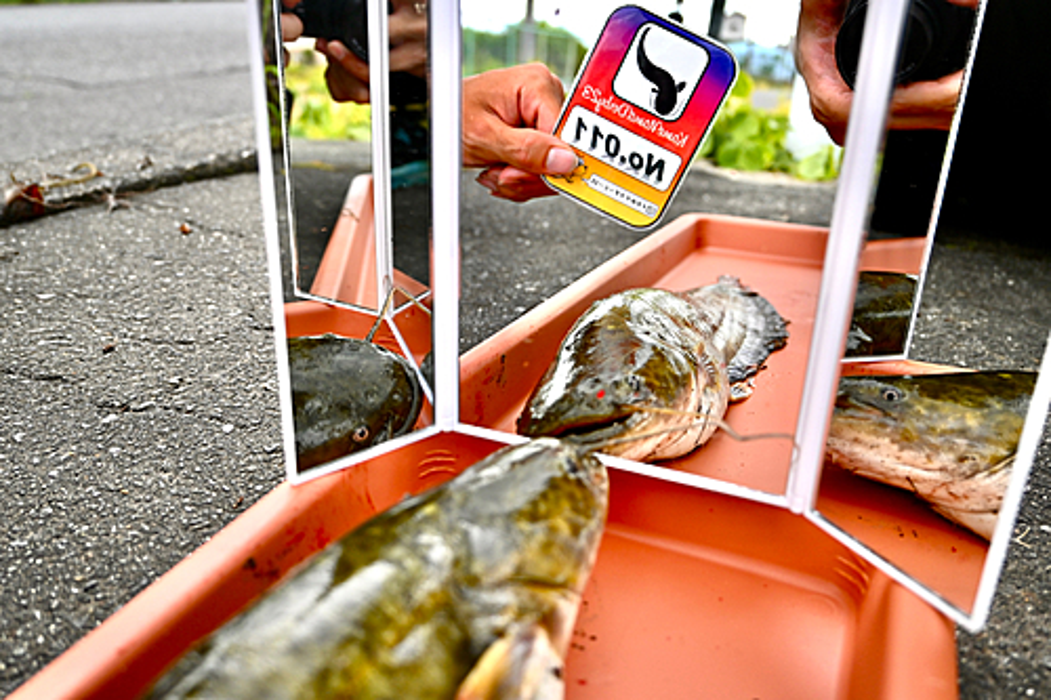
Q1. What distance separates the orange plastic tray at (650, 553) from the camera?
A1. 414 mm.

